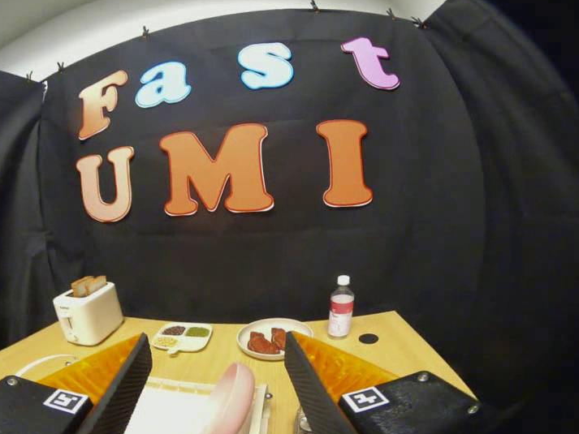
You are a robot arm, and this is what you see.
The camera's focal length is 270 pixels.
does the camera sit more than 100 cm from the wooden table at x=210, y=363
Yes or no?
No

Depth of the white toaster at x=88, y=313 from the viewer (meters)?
0.471 m

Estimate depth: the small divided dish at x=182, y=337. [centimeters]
58.7 cm

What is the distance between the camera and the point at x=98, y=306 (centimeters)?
52.2 cm

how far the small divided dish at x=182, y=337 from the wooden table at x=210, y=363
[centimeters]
14.2 cm

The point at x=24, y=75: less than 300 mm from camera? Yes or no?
No

